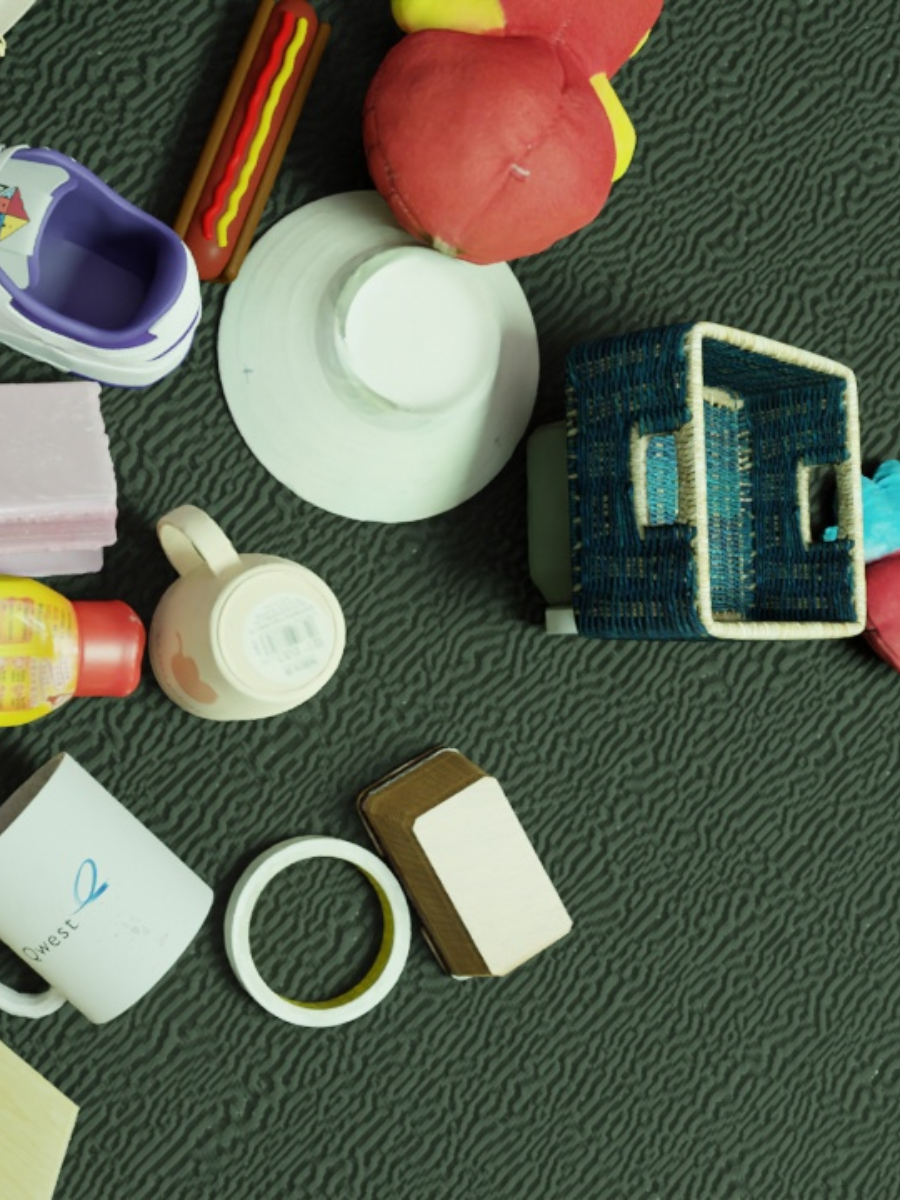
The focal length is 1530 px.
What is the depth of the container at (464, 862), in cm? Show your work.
Endpoints: (409, 760), (522, 964)
Real size ≈ 11.8 cm
Apparent size = sqrt((522 - 409)^2 + (964 - 760)^2) = 233 px
Distance = focal length * real size / apparent size = 1530 * 11.8 / 233 = 77.5 cm
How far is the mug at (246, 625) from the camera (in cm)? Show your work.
Endpoints: (197, 507), (197, 716)
Real size ≈ 10.0 cm
Apparent size = 716 - 507 = 209 px
Distance = focal length * real size / apparent size = 1530 * 10.0 / 209 = 73.2 cm
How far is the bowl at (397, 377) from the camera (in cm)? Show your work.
Endpoints: (376, 193), (376, 523)
Real size ≈ 16.8 cm
Apparent size = 523 - 193 = 330 px
Distance = focal length * real size / apparent size = 1530 * 16.8 / 330 = 77.9 cm
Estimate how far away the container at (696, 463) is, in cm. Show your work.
Endpoints: (712, 323), (712, 639)
Real size ≈ 15.7 cm
Apparent size = 639 - 323 = 316 px
Distance = focal length * real size / apparent size = 1530 * 15.7 / 316 = 76.0 cm
